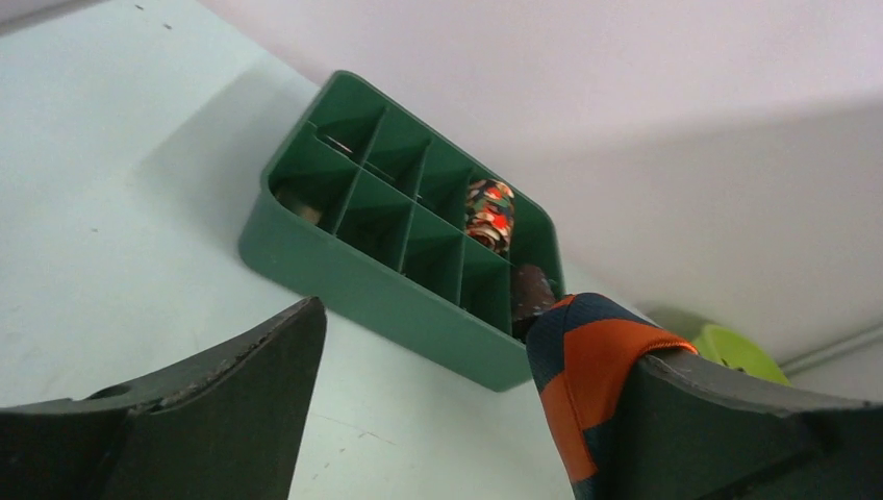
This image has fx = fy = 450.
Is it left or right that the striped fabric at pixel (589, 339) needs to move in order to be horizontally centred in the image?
left

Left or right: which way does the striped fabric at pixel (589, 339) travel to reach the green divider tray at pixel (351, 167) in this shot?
left

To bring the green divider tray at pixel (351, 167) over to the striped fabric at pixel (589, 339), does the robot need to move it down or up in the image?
down

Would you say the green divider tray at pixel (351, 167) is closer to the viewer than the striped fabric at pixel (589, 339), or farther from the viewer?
farther

